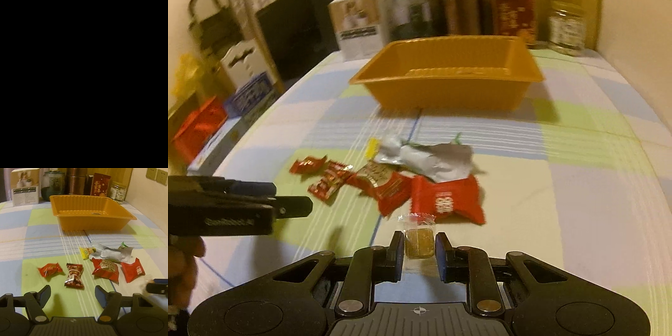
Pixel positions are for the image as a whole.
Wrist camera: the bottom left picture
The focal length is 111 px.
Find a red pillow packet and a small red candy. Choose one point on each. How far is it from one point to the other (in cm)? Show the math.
Red pillow packet: pixel (133, 272), depth ≈ 20.9 cm
Small red candy: pixel (50, 269), depth ≈ 19.7 cm
Difference in the image plane ≈ 16.8 cm
Depth difference = 20.9 - 19.7 = 1.2 cm
Distance = √(difference in the image plane² + depth difference²) = √(16.8² + 1.2²) = 16.8 cm
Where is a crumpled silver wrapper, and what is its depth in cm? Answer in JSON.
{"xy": [111, 254], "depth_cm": 23.8}
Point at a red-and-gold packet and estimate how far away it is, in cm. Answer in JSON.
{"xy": [105, 269], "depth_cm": 20.2}
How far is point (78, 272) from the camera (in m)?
0.20
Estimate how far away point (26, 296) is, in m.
0.09
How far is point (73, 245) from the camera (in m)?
0.28
